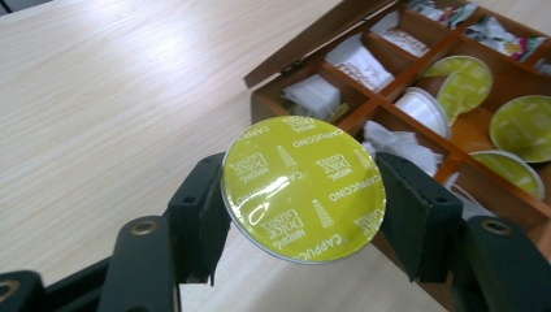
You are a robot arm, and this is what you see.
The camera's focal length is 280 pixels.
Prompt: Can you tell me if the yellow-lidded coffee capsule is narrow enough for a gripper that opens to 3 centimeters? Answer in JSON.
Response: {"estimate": false}

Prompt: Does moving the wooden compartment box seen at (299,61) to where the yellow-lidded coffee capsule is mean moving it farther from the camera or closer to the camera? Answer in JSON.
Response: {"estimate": "closer"}

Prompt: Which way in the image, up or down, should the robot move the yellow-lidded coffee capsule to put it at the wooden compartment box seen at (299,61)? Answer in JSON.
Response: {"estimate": "up"}

